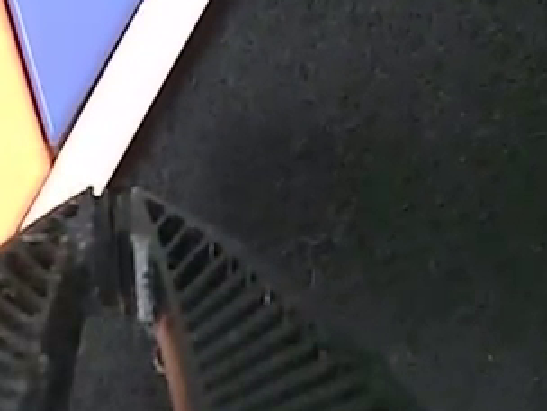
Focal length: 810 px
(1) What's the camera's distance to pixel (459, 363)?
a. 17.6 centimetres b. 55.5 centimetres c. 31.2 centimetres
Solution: a
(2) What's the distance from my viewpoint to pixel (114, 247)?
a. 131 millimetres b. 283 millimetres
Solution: a
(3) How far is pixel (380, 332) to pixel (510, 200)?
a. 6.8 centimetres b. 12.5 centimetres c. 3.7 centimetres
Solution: c
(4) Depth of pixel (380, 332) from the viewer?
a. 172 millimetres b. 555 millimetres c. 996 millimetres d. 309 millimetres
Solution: a
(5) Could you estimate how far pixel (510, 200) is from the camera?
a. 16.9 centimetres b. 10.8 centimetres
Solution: a
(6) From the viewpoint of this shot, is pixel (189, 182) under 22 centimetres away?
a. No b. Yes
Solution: b
